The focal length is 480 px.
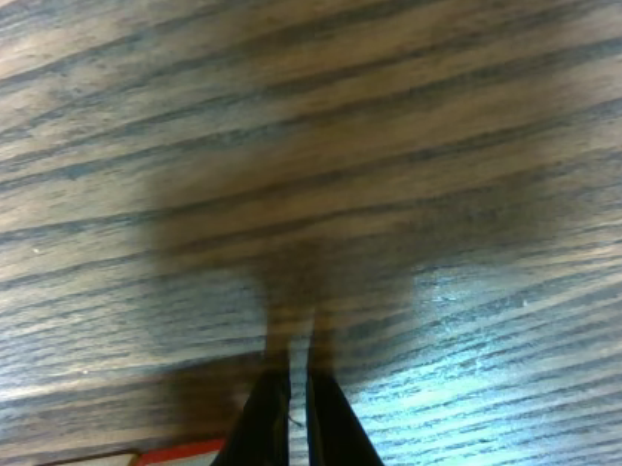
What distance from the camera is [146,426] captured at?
0.107 metres

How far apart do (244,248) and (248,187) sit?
0.038ft

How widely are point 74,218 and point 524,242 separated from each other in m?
0.077

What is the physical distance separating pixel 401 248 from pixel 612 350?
0.142 ft

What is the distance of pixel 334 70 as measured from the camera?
7.0 cm

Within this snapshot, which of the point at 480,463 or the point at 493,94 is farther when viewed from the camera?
the point at 480,463

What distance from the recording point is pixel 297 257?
0.084 metres

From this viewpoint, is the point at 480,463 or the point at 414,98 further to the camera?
the point at 480,463

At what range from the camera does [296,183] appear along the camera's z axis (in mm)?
78

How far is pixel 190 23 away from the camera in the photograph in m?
0.069

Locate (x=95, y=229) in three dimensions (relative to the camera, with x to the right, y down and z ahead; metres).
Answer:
(-0.038, -0.001, 0.086)

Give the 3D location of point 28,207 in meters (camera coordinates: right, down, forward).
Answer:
(-0.050, -0.005, 0.085)

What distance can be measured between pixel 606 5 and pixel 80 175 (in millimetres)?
83

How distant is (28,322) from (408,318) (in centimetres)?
7.5

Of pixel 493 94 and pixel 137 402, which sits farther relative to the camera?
pixel 137 402

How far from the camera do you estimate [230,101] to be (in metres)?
0.073

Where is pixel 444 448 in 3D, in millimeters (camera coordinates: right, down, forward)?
(28, 45, 101)

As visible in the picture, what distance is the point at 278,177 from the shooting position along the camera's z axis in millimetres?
78

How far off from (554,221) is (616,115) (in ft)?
0.059

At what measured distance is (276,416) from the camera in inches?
2.99

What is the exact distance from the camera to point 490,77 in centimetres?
6.8
